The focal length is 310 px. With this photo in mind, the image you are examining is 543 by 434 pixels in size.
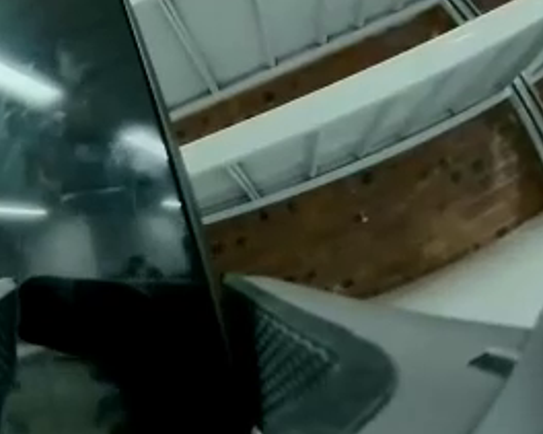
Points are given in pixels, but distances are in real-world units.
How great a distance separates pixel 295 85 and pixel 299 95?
4.3cm

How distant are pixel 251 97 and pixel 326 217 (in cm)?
49.4

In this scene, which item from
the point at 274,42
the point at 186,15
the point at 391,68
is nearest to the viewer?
the point at 391,68

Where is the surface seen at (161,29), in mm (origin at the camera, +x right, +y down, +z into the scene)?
(-244, -466, 652)

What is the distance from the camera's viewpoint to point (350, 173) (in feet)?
3.609

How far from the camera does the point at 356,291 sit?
3.578 ft

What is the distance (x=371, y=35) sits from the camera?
3.653 ft

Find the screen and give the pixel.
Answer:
(19, 75)

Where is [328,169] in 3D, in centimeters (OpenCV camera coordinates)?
(18.1, -14.3, 105.0)

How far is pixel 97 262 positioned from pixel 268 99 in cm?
112.5

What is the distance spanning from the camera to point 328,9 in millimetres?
896

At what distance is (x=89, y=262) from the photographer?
0.333 feet

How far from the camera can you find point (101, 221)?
10.1 centimetres

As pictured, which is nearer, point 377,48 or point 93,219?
point 93,219

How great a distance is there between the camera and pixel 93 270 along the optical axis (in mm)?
102

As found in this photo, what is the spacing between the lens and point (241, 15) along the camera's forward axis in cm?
75.5

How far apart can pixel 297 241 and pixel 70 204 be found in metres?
1.026

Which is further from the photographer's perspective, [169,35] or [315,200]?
[315,200]
